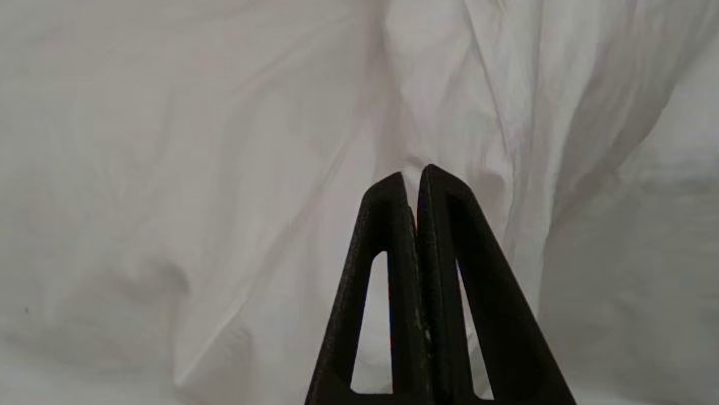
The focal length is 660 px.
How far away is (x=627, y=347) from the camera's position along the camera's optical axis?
482 mm

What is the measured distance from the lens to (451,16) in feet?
0.981

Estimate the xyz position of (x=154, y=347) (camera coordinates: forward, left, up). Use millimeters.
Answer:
(335, 105, -74)

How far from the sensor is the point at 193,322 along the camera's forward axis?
0.318 meters

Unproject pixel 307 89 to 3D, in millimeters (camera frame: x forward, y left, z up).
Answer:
(377, 30, 64)

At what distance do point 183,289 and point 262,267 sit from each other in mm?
42

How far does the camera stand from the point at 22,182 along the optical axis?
1.171ft

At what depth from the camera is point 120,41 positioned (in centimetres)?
40.0

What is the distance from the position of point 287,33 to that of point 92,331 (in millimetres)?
205

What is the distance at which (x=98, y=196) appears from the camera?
34.5cm

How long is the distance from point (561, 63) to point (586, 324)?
0.245 meters

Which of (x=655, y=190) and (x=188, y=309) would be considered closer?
(x=188, y=309)

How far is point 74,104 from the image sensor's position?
372mm

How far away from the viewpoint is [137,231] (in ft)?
1.096

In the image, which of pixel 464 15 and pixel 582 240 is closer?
pixel 464 15

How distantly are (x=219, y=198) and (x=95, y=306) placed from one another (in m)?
0.086

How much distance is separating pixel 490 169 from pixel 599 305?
0.258 m

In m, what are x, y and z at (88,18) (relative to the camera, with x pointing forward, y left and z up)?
(0.421, 0.172, 0.116)

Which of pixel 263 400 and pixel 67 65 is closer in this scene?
pixel 263 400

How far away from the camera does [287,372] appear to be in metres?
0.284

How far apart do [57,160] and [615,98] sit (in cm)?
29.1
